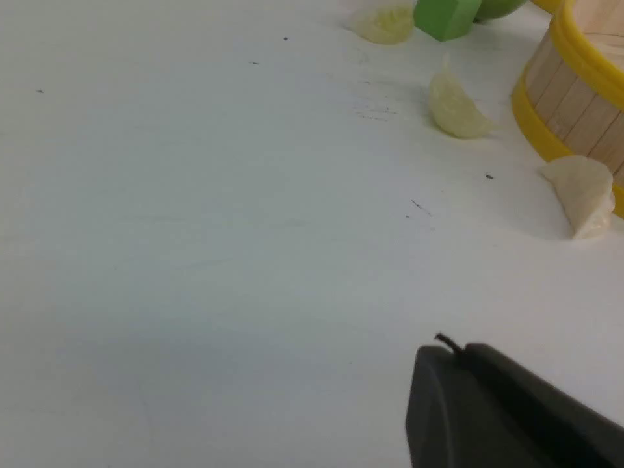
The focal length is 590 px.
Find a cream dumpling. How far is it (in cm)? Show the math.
Position in the image: (583, 194)
Endpoints: (567, 156), (604, 231)
Span in pixels = sqrt((604 - 567)**2 + (231 - 156)**2) = 84 px
Physical span ~ 4.9 cm
Depth = focal length * physical span / span in pixels = 590 * 4.9 / 84 = 34.4 cm
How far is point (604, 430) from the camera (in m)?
0.088
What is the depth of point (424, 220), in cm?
30.6
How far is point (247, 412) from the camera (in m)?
0.215
